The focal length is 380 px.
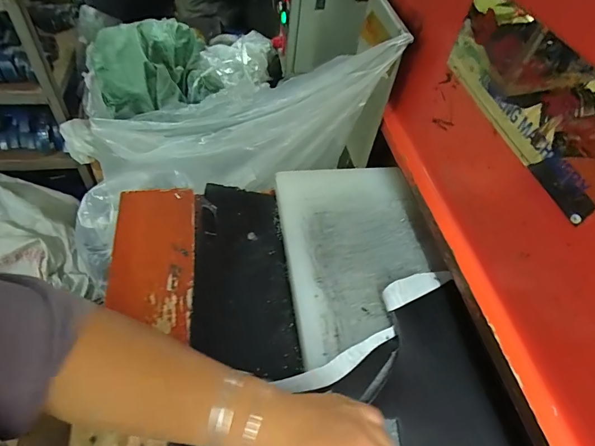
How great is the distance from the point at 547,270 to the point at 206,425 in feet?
1.121

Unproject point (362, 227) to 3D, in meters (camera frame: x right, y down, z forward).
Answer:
(0.099, 0.006, 0.578)

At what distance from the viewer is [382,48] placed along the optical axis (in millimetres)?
549

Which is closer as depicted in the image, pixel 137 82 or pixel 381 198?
pixel 381 198

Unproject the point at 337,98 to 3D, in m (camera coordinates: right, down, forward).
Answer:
(0.061, -0.191, 0.581)

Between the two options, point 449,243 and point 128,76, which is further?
point 128,76

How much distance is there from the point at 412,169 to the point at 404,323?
0.771 ft

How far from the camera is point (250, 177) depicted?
646 millimetres

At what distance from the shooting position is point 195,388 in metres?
0.296

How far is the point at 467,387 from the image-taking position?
1.495ft

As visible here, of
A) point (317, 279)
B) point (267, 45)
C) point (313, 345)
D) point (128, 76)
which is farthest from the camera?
point (267, 45)

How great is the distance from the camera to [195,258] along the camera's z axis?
0.537 m

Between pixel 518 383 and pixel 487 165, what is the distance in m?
0.241

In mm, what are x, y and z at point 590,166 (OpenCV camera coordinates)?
(248, -48, 321)

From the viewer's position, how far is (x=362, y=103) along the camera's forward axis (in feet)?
1.963

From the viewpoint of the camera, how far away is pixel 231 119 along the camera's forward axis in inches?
27.36

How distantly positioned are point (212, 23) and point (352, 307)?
2625 mm

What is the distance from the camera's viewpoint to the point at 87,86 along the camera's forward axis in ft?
3.731

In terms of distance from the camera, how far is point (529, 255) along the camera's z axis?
394 mm

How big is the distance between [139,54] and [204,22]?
1.788 metres

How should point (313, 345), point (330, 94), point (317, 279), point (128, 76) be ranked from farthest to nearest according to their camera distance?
1. point (128, 76)
2. point (330, 94)
3. point (317, 279)
4. point (313, 345)

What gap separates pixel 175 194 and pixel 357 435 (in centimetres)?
43.9

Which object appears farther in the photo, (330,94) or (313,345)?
(330,94)
